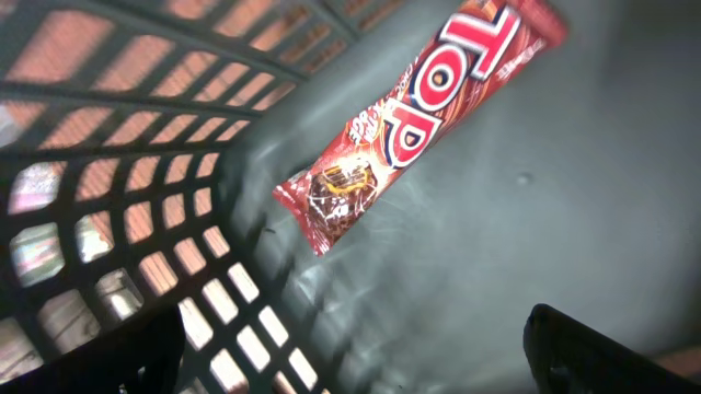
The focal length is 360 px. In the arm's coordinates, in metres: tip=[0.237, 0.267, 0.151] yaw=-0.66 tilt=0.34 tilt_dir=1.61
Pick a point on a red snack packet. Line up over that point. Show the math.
Red snack packet: at (493, 36)
Going straight down, the gripper lands at: (399, 210)
Error right in the image ≈ 0.045 m
Error up in the image ≈ 0.096 m
Image right, in the arm's axes = (cos(yaw), sin(yaw)) = (cos(-0.66), sin(-0.66)) = (0.790, -0.613)
Image up, in the arm's axes = (-sin(yaw), cos(yaw)) = (0.613, 0.790)
Move = error right · image right + error up · image up = 0.045 · (0.790, -0.613) + 0.096 · (0.613, 0.790) = (0.094, 0.048) m
New position = tip + move = (0.237, 0.267) + (0.094, 0.048) = (0.331, 0.315) m
Length of the move = √(0.094² + 0.048²) = 0.106 m
Lined up already (within 0.02 m)? 0.106 ≥ 0.02, so no
